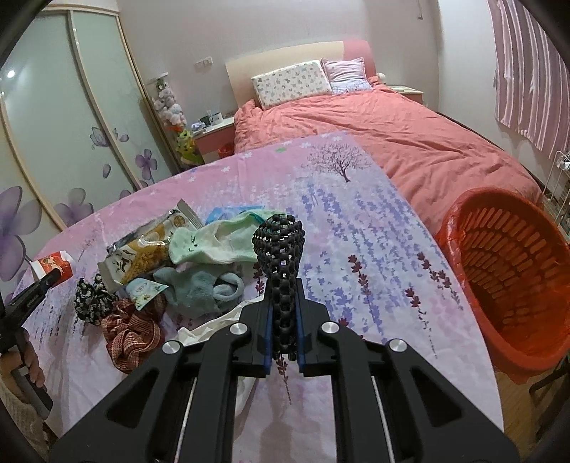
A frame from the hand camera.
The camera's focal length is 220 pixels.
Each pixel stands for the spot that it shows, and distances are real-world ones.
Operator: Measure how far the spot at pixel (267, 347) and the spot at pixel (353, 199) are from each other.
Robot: 23.0 cm.
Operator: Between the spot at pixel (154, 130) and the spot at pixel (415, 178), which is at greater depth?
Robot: The spot at pixel (154, 130).
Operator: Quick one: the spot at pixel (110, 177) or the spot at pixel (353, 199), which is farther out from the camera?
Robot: The spot at pixel (110, 177).
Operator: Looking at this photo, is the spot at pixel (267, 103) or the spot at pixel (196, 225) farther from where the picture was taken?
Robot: The spot at pixel (267, 103).
